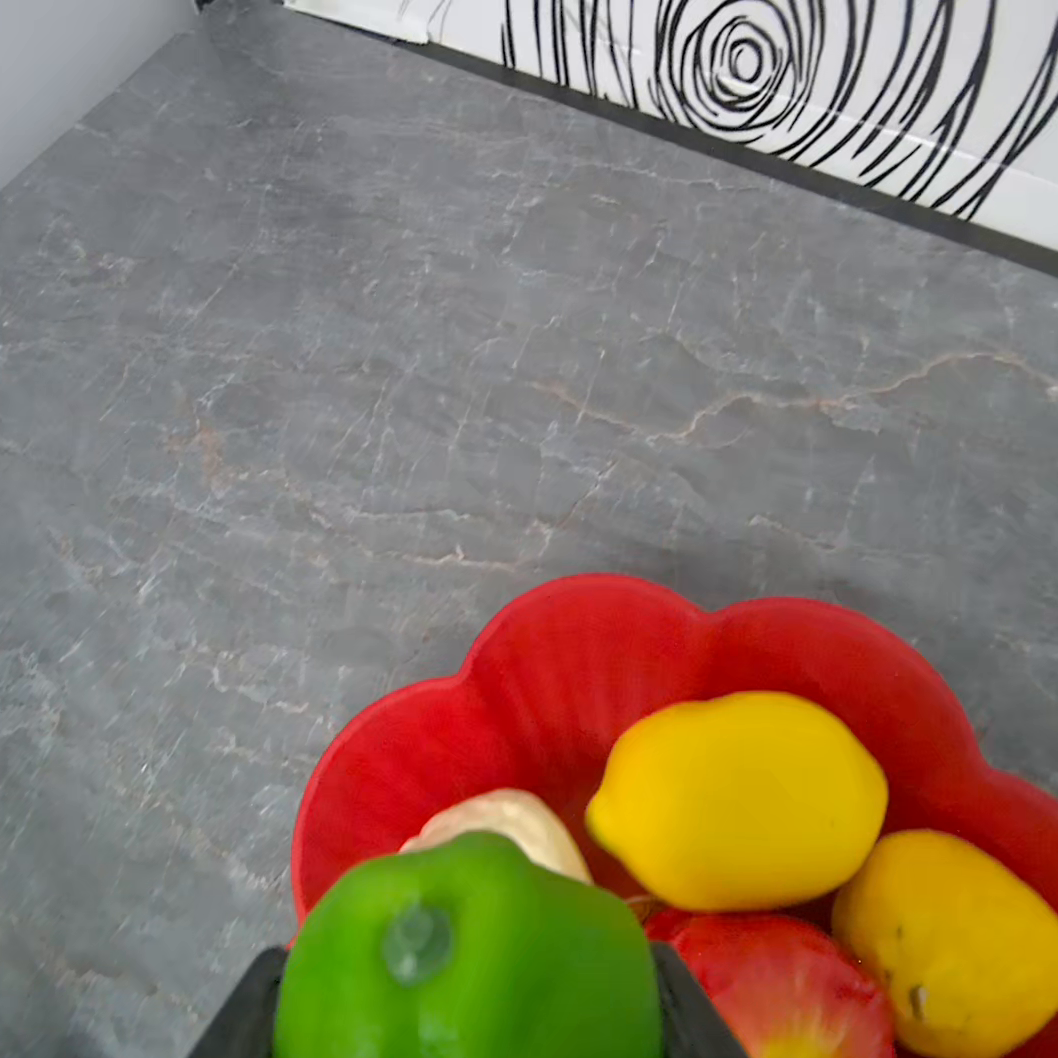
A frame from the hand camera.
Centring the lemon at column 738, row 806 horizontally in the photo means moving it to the left.
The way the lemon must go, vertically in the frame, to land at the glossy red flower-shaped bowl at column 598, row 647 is up.
